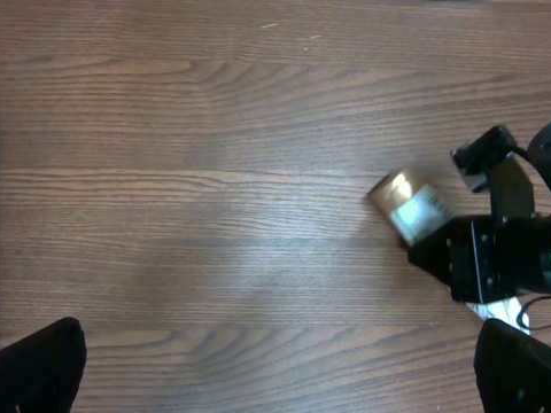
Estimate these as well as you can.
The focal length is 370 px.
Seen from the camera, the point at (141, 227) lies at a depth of 381 millimetres.
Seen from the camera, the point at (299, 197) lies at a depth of 398 millimetres.
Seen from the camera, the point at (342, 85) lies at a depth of 419 millimetres.
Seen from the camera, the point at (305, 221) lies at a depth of 395 millimetres.
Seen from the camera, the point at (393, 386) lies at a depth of 380 millimetres.
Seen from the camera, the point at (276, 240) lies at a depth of 390 millimetres.
